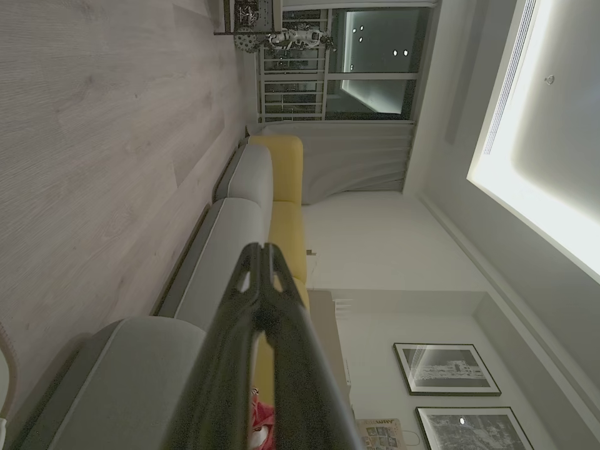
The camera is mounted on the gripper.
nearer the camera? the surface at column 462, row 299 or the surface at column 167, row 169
the surface at column 167, row 169
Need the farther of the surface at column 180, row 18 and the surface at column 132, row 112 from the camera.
the surface at column 180, row 18
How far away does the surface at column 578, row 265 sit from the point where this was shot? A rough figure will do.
223 cm
